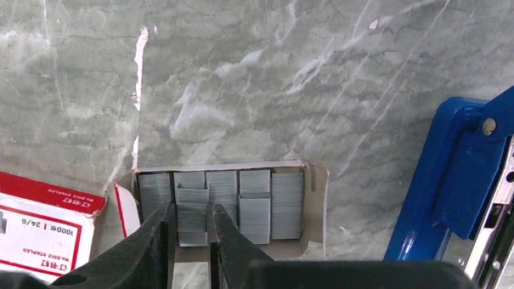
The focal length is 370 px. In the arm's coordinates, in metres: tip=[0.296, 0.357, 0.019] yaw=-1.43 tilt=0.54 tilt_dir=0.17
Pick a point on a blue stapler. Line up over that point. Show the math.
Blue stapler: pixel (488, 156)
Going straight down, the gripper lands at: (192, 210)
Error right in the picture ≈ 0.104 m
Error up in the picture ≈ 0.029 m
Picture right, in the arm's axes = (cos(yaw), sin(yaw)) = (cos(-1.43), sin(-1.43)) = (0.140, -0.990)
Picture up, in the arm's axes = (-sin(yaw), cos(yaw)) = (0.990, 0.140)
Move = error right × picture right + error up × picture up = 0.104 × (0.140, -0.990) + 0.029 × (0.990, 0.140) = (0.043, -0.099) m
Target = tip + move = (0.296, 0.357) + (0.043, -0.099) = (0.339, 0.258) m
Distance to move = √(0.043² + (-0.099)²) = 0.108 m
Lined up to begin with (within 0.02 m)? 0.108 ≥ 0.02, so no
